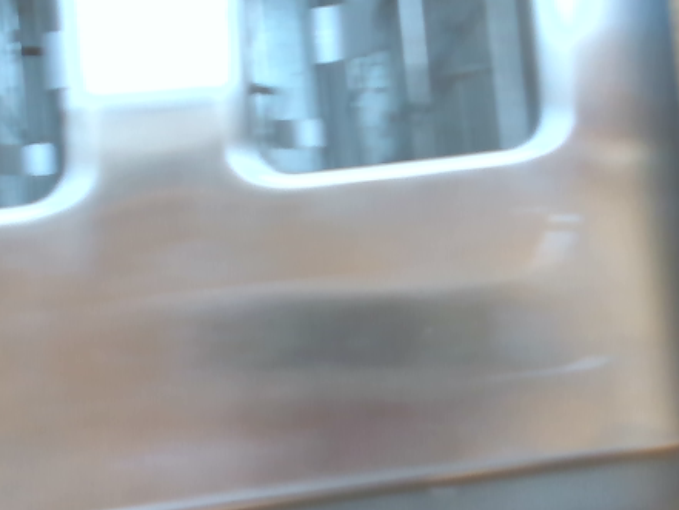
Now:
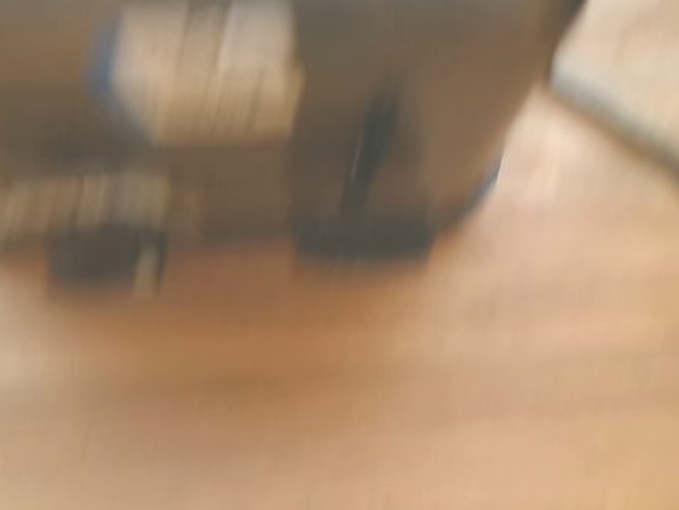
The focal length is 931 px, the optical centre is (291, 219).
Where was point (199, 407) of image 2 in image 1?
out of view
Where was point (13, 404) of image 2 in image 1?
out of view
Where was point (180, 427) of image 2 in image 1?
out of view
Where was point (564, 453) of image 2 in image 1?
out of view
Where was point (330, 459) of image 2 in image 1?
out of view
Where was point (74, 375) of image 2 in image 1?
out of view
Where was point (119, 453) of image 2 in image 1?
out of view
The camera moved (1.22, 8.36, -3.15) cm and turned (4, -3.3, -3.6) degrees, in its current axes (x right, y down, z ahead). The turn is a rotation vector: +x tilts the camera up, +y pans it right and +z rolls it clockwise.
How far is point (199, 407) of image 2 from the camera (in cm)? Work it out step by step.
Match in image 1: out of view, so can't triangulate
Estimated depth ≈ 28.9 cm
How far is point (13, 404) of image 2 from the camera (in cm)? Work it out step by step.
Match in image 1: out of view, so can't triangulate
Estimated depth ≈ 28.8 cm
